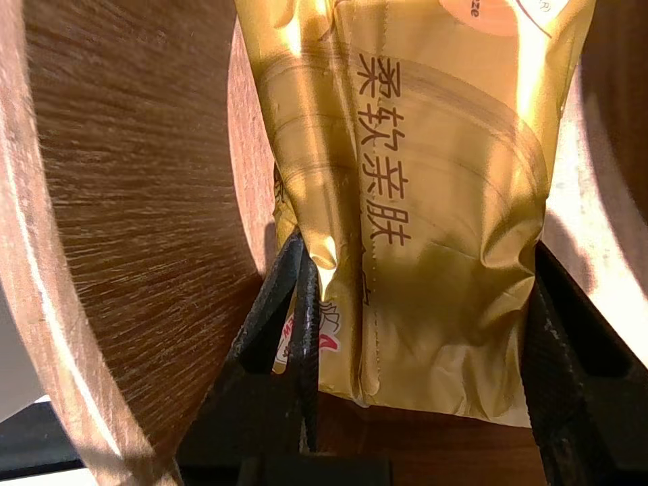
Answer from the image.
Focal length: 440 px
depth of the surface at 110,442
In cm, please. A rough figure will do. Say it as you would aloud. twelve centimetres
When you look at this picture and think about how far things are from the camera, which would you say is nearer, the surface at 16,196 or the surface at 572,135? the surface at 16,196
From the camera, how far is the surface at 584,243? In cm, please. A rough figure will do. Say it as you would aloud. seventeen centimetres
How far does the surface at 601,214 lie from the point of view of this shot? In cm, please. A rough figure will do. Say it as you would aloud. seventeen centimetres
